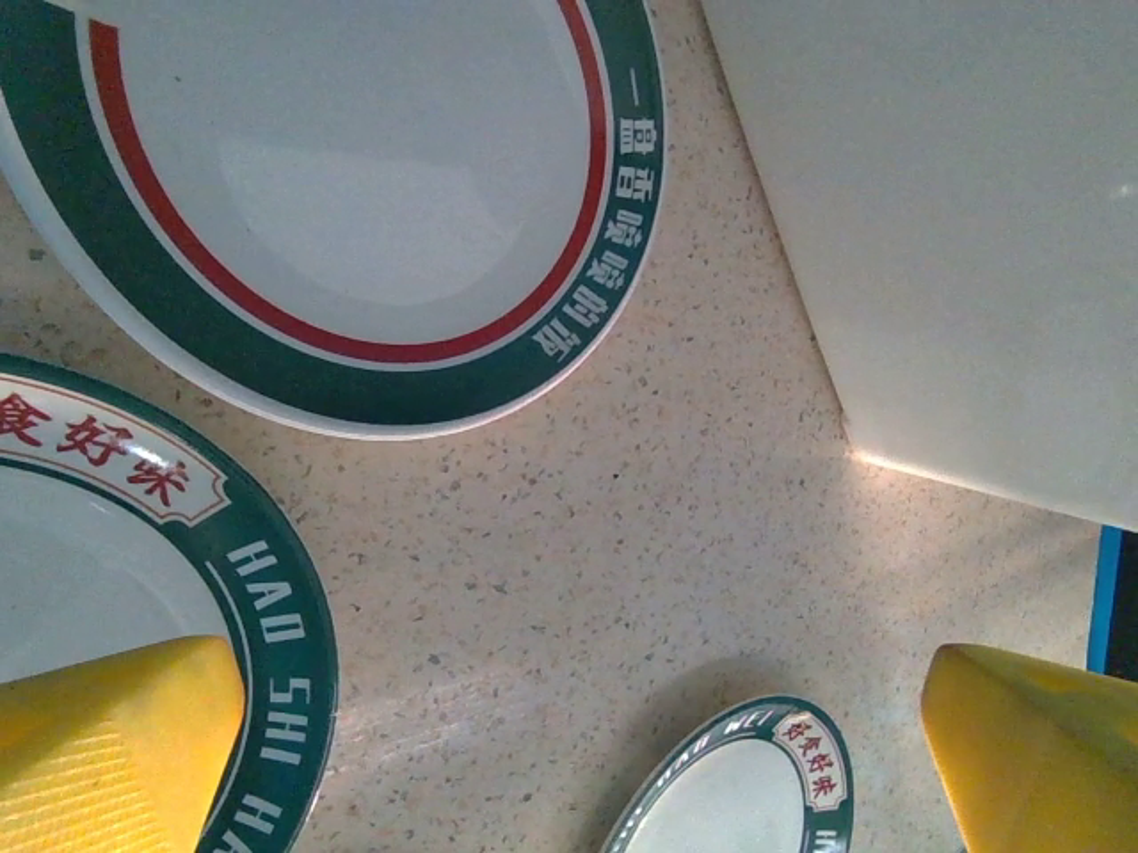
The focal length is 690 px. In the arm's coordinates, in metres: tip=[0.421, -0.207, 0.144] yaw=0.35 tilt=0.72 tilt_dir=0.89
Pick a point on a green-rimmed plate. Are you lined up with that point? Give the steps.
Green-rimmed plate: pixel (368, 217)
Going straight down, the gripper lands at: (309, 500)
Error right in the picture ≈ 0.019 m
Error up in the picture ≈ 0.080 m
Picture right, in the arm's axes = (cos(yaw), sin(yaw)) = (cos(0.35), sin(0.35)) = (0.939, 0.343)
Picture up, in the arm's axes = (-sin(yaw), cos(yaw)) = (-0.343, 0.939)
Move = error right × picture right + error up × picture up = 0.019 × (0.939, 0.343) + 0.080 × (-0.343, 0.939) = (-0.010, 0.082) m
Target = tip + move = (0.421, -0.207) + (-0.010, 0.082) = (0.411, -0.125) m
Length of the move = √((-0.010)² + 0.082²) = 0.083 m
Lined up (within 0.02 m)? 0.083 ≥ 0.02, so no
